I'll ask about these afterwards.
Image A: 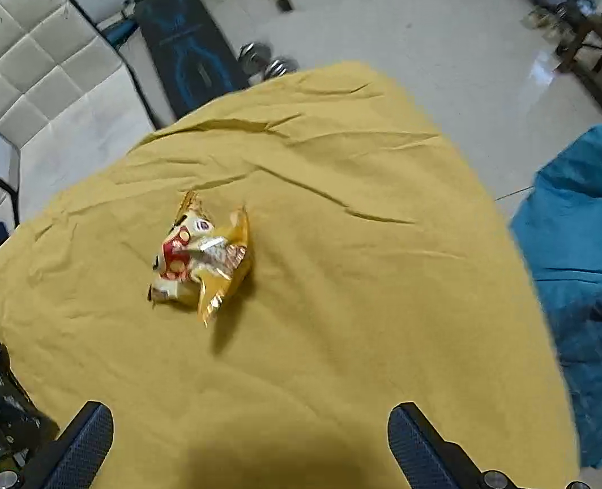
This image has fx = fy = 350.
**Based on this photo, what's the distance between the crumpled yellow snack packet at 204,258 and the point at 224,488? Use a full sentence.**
The straight-line distance between the crumpled yellow snack packet at 204,258 and the point at 224,488 is 5.7 inches.

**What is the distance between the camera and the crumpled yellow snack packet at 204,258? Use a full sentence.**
From the viewpoint of this photo, the crumpled yellow snack packet at 204,258 is 8.0 inches away.

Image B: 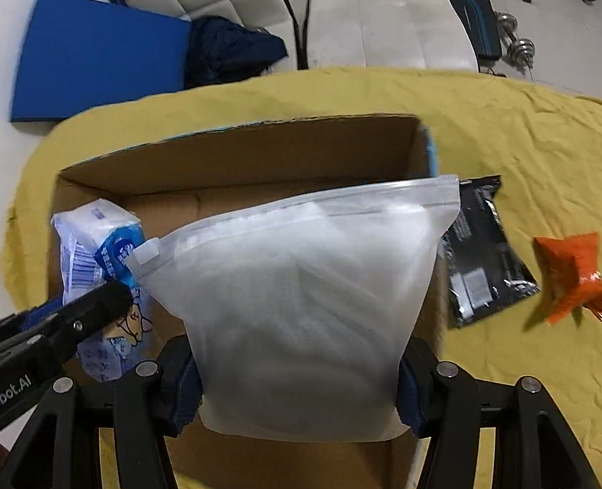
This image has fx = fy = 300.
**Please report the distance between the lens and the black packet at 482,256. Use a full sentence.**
In this image, the depth of the black packet at 482,256 is roughly 8.9 inches.

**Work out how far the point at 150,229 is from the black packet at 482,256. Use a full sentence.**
The distance from the point at 150,229 to the black packet at 482,256 is 12.8 inches.

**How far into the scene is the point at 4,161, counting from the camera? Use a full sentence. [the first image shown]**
The z-distance from the camera to the point at 4,161 is 27.4 inches.

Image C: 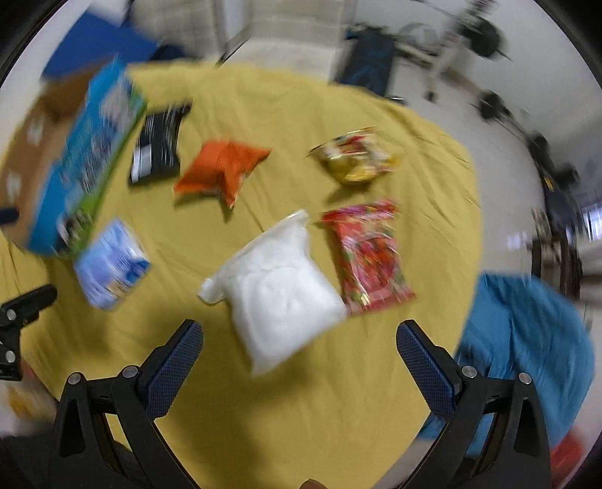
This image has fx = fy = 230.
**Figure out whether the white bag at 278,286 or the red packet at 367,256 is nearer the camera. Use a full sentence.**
Looking at the red packet at 367,256 and the white bag at 278,286, the camera sits closer to the white bag.

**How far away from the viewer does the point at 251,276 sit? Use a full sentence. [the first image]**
The camera is separated from the point at 251,276 by 8.4 inches.

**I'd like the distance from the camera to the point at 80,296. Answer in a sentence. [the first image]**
The distance from the camera to the point at 80,296 comes out to 8.7 inches.

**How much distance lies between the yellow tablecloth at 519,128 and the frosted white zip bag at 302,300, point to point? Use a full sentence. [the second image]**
Measured point to point, the yellow tablecloth at 519,128 and the frosted white zip bag at 302,300 are 11.2 inches apart.

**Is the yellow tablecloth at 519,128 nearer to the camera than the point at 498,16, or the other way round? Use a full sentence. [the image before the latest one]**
Between the point at 498,16 and the yellow tablecloth at 519,128, the one more in the foreground is the yellow tablecloth at 519,128.

